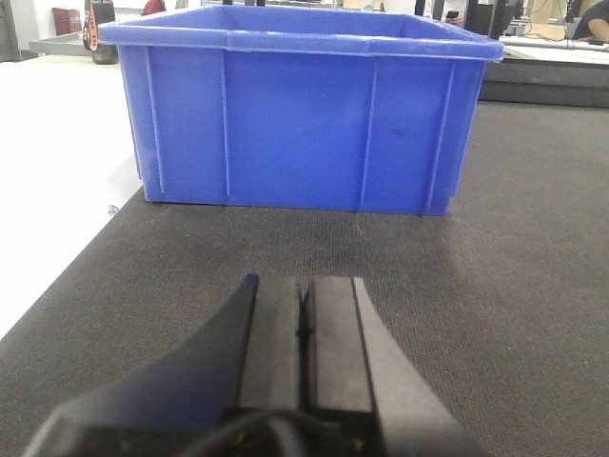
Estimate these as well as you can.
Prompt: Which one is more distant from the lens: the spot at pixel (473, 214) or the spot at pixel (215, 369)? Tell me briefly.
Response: That would be the spot at pixel (473, 214).

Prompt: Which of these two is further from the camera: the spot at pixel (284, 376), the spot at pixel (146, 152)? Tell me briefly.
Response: Farther: the spot at pixel (146, 152)

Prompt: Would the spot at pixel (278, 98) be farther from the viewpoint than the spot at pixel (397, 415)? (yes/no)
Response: yes

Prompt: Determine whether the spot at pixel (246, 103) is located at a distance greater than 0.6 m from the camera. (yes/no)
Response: no

